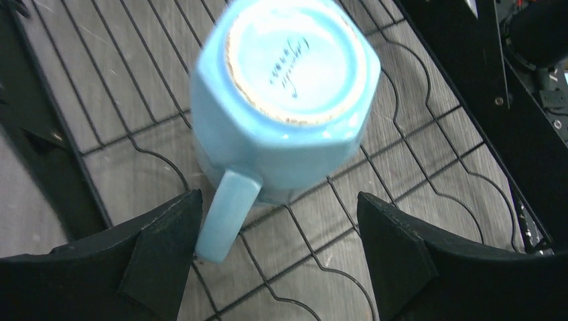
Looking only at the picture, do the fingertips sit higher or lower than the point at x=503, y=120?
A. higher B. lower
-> B.
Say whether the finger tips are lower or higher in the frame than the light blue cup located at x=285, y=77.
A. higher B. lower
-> B.
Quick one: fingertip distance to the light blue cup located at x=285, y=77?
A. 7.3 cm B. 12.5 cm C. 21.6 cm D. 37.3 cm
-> A.
